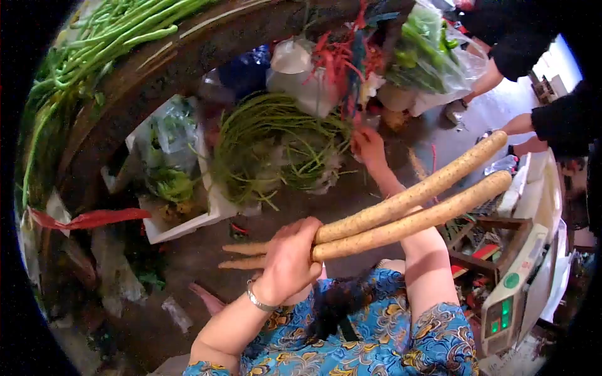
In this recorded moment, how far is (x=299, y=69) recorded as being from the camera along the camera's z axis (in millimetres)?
245

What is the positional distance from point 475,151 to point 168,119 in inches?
29.76

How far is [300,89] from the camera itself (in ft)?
1.699

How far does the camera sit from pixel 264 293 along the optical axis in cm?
24.1

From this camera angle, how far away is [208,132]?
55.4 centimetres

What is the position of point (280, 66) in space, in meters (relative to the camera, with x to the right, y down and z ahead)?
(-0.041, -0.176, 0.236)

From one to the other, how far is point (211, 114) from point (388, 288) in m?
0.692

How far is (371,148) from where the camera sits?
17.61 inches

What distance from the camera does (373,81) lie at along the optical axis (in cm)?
36.2

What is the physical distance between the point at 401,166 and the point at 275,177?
1.860ft

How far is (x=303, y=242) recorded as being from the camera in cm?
25.0

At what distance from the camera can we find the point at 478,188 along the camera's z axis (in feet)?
0.533

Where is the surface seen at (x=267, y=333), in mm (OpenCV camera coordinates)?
(-73, 257, 266)

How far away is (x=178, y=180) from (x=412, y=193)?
671 mm

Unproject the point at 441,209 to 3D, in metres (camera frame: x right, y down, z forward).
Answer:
(0.155, 0.025, 0.186)

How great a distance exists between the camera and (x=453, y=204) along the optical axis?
0.179 m
